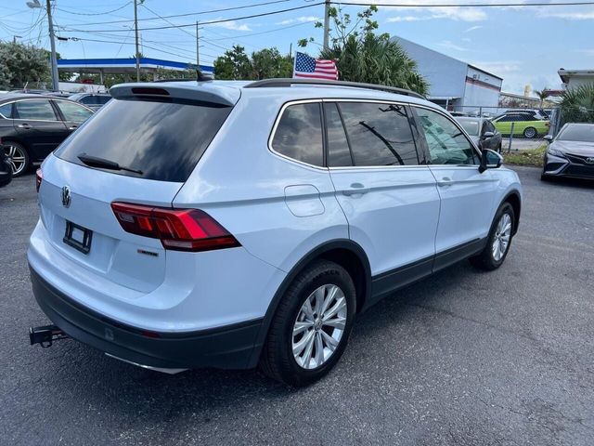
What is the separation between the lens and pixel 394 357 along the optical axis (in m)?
3.33

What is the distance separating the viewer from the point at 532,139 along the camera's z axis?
24.5 metres

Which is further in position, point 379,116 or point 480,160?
point 480,160

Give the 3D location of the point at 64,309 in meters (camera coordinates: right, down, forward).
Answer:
(-1.24, 0.46, 2.56)

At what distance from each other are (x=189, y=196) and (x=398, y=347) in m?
2.04

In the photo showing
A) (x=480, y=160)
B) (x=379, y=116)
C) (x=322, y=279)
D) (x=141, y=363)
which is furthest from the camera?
(x=480, y=160)

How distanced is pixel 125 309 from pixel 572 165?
11.0m

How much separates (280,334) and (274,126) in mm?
1132

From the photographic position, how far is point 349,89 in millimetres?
3326

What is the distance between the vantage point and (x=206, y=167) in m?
2.29

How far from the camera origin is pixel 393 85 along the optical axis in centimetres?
1411

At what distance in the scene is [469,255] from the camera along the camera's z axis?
177 inches

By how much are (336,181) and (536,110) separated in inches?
1102

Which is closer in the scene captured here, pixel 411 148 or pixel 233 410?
pixel 233 410

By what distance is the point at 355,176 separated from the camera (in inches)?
119

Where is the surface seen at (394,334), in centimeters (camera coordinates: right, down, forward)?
(75, 86, 367)

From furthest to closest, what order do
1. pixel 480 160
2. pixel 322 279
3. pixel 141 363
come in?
pixel 480 160 > pixel 322 279 > pixel 141 363

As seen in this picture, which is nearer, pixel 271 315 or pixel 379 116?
pixel 271 315

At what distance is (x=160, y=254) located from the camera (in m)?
2.23

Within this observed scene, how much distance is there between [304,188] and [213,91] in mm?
713

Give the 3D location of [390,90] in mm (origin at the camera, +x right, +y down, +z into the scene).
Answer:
(749, -1062, 3844)

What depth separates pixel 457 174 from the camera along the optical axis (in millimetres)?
4059

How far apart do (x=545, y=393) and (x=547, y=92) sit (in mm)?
36706
